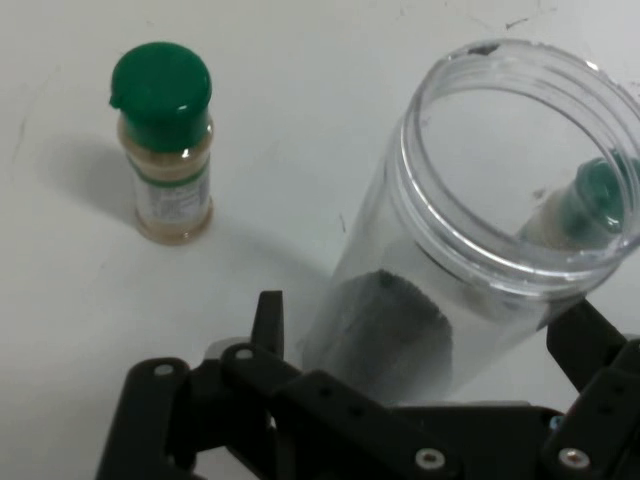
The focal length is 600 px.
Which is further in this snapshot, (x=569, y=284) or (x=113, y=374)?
(x=113, y=374)

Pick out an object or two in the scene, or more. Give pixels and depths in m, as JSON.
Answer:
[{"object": "jar", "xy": [470, 221], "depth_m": 0.128}]

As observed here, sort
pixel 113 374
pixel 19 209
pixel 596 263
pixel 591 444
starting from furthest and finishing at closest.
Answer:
pixel 19 209
pixel 113 374
pixel 596 263
pixel 591 444

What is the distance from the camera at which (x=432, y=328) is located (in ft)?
0.543

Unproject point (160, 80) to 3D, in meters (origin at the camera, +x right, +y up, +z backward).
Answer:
(-0.060, 0.059, -0.226)

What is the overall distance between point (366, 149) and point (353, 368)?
0.551ft

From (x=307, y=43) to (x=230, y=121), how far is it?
0.263 feet

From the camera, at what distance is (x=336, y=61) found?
0.380 metres

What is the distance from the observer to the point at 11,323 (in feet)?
0.906

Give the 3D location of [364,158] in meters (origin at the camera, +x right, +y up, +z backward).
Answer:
(0.025, 0.047, -0.349)

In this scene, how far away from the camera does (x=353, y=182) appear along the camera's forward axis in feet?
1.115

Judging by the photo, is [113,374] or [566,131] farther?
[113,374]

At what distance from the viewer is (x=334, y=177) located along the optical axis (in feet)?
1.114

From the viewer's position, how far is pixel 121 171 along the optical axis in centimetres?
32.1

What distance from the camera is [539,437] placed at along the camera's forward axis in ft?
0.353

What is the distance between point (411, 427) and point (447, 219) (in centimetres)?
4.8

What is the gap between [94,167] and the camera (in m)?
0.320

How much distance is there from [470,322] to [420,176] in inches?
1.78
